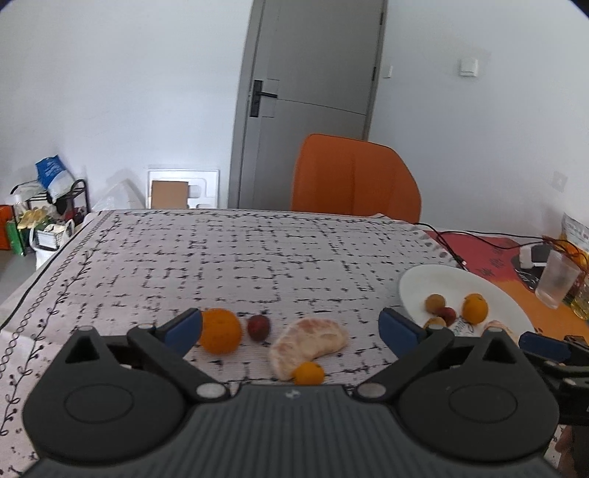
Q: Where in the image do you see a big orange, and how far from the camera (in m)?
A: x=220, y=331, 0.217 m
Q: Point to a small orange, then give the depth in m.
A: x=308, y=373, 0.200 m
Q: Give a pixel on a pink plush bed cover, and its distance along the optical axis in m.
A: not in the image
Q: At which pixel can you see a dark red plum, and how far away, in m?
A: x=258, y=327, 0.243 m
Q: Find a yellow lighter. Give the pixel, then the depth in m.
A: no yellow lighter in this image
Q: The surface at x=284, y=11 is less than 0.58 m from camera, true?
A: no
